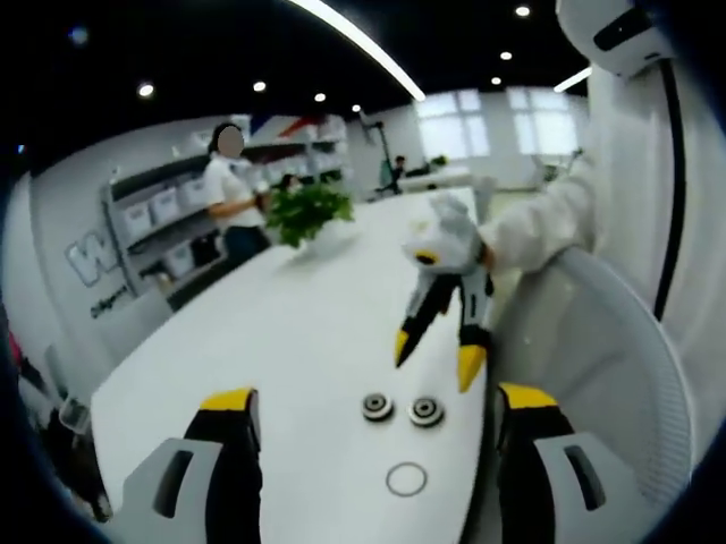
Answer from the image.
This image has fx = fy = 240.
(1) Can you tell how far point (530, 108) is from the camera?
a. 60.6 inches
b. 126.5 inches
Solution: b
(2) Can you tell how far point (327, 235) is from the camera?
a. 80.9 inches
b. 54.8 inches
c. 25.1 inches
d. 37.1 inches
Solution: d
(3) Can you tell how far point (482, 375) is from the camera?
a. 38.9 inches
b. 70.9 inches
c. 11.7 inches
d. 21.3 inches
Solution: c
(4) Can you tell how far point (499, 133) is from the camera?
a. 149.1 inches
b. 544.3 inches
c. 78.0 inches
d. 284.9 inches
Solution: a
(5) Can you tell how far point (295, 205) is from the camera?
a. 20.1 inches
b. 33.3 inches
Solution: b
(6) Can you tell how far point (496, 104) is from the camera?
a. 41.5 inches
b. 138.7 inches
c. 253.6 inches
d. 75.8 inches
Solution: b
